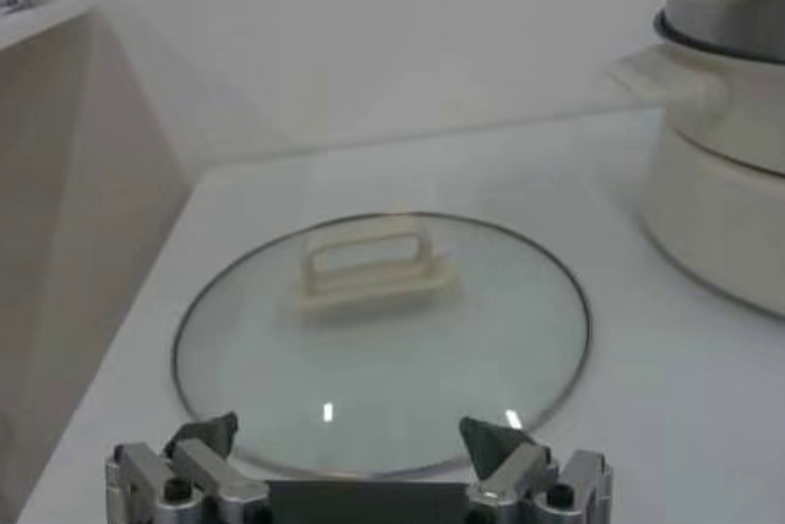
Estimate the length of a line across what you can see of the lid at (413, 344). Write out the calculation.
True span ≈ 27.0 cm
Edge pixels: (174, 354), (590, 337)
Span in the image = √((590 − 174)² + (354 − 337)²) = 416 px
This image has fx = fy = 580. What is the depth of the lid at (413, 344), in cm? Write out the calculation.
Distance from the camera = focal length × true span ÷ span in the image = 580 × 27.0 ÷ 416 = 37.6 cm
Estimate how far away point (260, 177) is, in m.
0.634
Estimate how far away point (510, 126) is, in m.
0.636
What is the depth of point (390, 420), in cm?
32.5
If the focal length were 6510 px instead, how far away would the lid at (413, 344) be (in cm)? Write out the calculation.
Distance from the camera = focal length × true span ÷ span in the image = 6510 × 27.0 ÷ 416 = 422.5 cm
